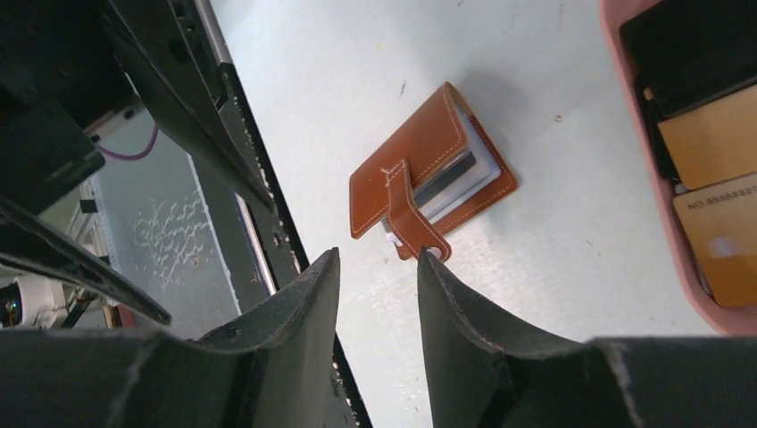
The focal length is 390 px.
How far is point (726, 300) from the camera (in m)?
0.172
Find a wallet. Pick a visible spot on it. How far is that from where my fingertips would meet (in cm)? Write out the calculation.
Where the fingertips would meet: pixel (377, 257), depth: about 14.9 cm
Wallet: pixel (424, 151), depth: about 23.3 cm
Forward = object depth - fingertip depth = 23.3 - 14.9 = 8.4 cm
Right of the fingertips: about 2.7 cm
Down from the fingertips: about -5.5 cm
Distance = sqrt(forward^2 + right^2 + down^2) = sqrt(8.4^2 + 2.7^2 + (-5.5)^2) = 10.4 cm
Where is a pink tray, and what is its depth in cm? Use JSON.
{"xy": [734, 321], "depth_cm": 16.5}
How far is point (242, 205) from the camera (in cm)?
43.0
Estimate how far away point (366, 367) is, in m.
0.332
